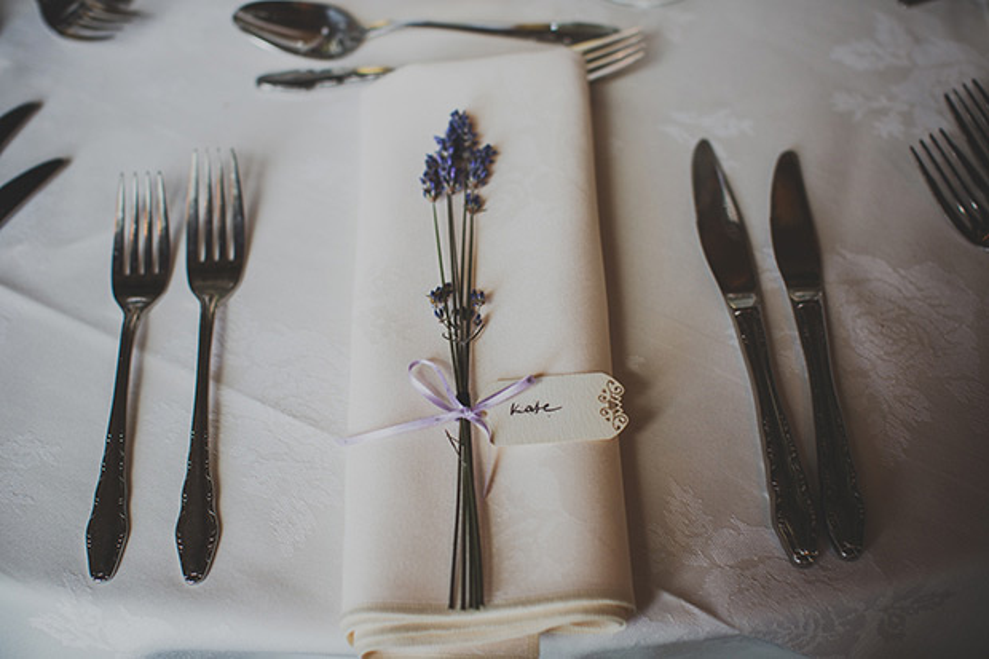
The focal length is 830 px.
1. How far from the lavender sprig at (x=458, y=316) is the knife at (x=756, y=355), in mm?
~118 millimeters
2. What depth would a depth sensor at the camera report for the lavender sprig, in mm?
~317 millimeters
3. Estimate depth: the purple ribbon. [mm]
~299 millimeters
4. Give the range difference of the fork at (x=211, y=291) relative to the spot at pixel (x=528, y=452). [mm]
~67 millimeters
